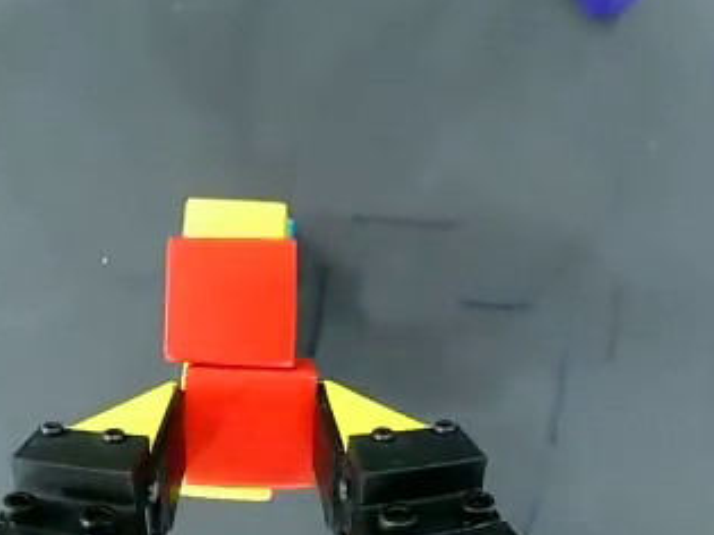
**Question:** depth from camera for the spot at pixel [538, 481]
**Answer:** 22.7 centimetres

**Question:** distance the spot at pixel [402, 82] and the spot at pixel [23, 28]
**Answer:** 24.1 centimetres

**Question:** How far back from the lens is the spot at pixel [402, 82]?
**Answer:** 23.8 centimetres

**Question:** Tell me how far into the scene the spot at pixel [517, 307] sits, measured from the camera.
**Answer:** 23.3 centimetres

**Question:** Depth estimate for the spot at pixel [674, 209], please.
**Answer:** 24.6 centimetres

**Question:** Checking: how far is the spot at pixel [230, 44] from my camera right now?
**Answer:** 23.3 centimetres

